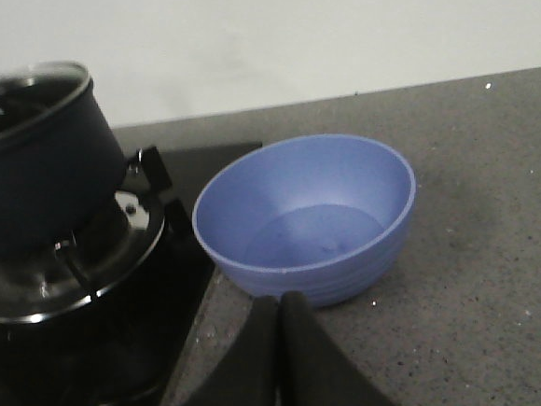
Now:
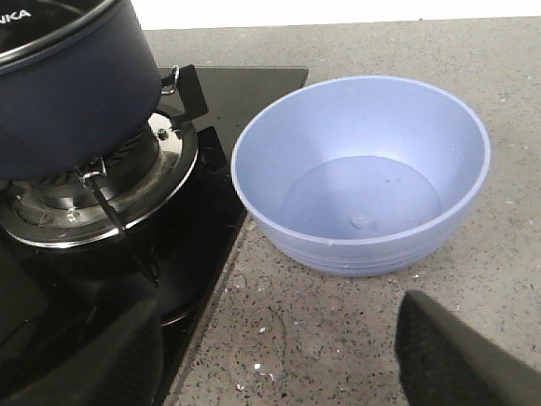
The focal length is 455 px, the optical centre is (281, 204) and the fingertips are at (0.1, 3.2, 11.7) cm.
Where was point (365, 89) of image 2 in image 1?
[307, 147]
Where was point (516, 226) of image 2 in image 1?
[457, 249]
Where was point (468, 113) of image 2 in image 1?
[394, 154]
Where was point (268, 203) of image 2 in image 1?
[231, 253]
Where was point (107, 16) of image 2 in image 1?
[70, 110]
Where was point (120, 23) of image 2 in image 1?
[83, 115]
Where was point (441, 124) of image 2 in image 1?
[376, 168]
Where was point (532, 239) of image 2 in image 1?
[472, 258]
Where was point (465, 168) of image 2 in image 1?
[401, 201]
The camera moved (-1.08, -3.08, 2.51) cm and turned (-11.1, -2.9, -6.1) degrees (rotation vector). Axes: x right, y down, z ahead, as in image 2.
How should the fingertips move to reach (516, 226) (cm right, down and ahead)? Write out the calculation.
Match in image 1: (457, 249)
Lens distortion: small
With the camera's turn undone = (457, 249) rotated by (11.1, 2.9, 6.1) degrees = (482, 181)
Parallax in y = 181 - 226 = -45 px
Pixels from centre = 181 - 204 = -23 px
Depth = (focal length × move down - pixels from centre × move ahead) / parallax = (455 × (-3.08) - (-23) × 2.51) / (-45) = (-1401.4 - (-57.73)) / (-45) = -1343.67 / (-45) = 29.9 cm
Right of the camera ≈ 15.3 cm
Down from the camera ≈ 1.4 cm
From the fingertips = (right, down, depth) - fingertips = (15.3, 1.4, 29.9) - (0.1, 3.2, 11.7) = (15.2, -1.8, 18.2) cm
Between the fingers? no
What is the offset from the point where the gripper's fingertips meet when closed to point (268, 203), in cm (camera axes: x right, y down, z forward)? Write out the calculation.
Match in image 1: (231, 253)
Lens distortion: small
With the camera's turn undone = (231, 253) rotated by (11.1, 2.9, 6.1) degrees = (254, 160)
Parallax in y = 160 - 203 = -43 px
Pixels from centre = 160 - 204 = -44 px
Depth = (focal length × move down - pixels from centre × move ahead) / parallax = (455 × (-3.08) - (-44) × 2.51) / (-43) = (-1401.4 - (-110.44)) / (-43) = -1290.96 / (-43) = 30.0 cm
Right of the camera = (x - centre x) × depth / focal length = (268 - 281) × 30.0 / 455 = -0.9 cm
Down from the camera = (y - centre y) × depth / focal length = (203 - 204) × 30.0 / 455 = -0.1 cm
From the fingertips = (right, down, depth) - fingertips = (-0.9, -0.1, 30.0) - (0.1, 3.2, 11.7) = (-1.0, -3.3, 18.3) cm
Between the fingers? no
